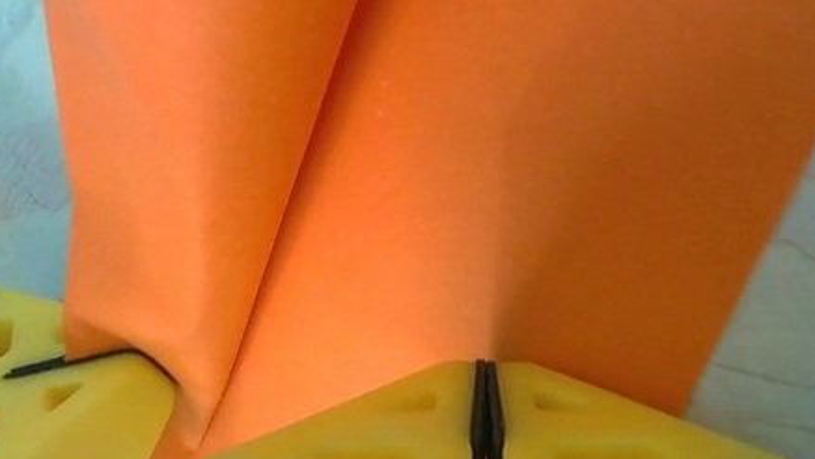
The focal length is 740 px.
Image up/down needed from the gripper axis for the paper at 502,8 ... Up.
the paper at 502,8 depth from viewpoint ... 77mm.
